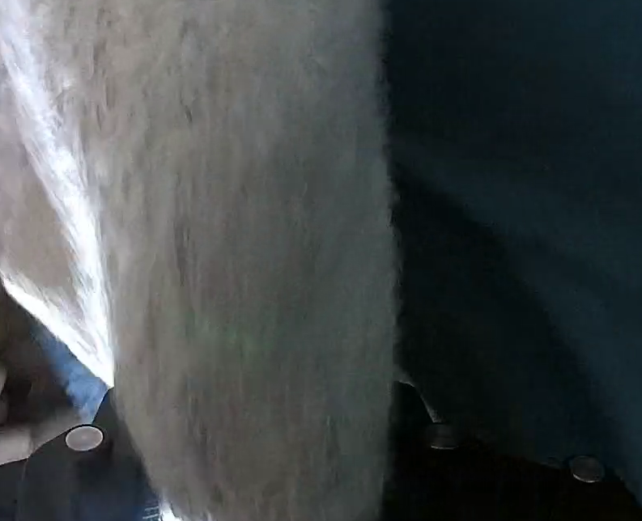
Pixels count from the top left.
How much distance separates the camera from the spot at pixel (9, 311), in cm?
132.8 cm
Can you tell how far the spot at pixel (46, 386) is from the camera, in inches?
51.4 in
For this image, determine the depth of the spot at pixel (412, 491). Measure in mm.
78 mm
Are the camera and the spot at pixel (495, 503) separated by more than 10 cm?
no
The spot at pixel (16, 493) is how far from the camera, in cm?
6.1 cm
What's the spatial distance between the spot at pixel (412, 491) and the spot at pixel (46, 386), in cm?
151.9 cm
